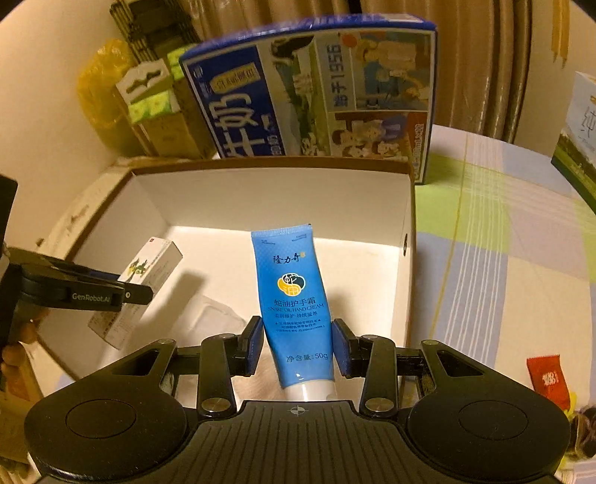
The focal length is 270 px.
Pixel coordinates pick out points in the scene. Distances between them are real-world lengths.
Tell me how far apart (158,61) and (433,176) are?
1.466 meters

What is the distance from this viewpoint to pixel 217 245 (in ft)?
1.165

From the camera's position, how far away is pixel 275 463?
0.040m

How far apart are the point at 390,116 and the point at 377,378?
29.7cm

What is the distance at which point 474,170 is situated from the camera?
1.170 ft

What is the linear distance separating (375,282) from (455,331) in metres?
0.099

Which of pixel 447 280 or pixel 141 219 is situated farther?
pixel 141 219

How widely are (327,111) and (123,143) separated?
1.469 meters

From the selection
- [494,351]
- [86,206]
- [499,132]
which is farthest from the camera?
[86,206]

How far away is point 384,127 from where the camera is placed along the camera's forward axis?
29.1 cm

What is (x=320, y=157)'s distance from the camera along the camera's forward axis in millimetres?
234

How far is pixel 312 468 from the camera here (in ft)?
0.129

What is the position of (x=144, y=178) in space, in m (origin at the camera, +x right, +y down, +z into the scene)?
(-0.199, -0.102, 0.316)

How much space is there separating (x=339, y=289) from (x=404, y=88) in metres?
0.231

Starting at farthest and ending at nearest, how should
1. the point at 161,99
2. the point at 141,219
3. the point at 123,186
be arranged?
1. the point at 161,99
2. the point at 141,219
3. the point at 123,186

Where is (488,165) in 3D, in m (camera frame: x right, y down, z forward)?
(0.311, -0.147, 0.359)

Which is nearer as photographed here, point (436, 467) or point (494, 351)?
point (436, 467)

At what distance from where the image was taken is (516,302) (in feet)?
0.758

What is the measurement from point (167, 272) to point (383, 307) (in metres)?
0.224

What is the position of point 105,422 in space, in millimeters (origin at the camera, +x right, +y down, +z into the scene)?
(-42, 36, 42)

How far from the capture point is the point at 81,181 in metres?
1.203

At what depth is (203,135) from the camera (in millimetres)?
1055

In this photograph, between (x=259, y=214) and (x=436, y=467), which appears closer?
(x=436, y=467)
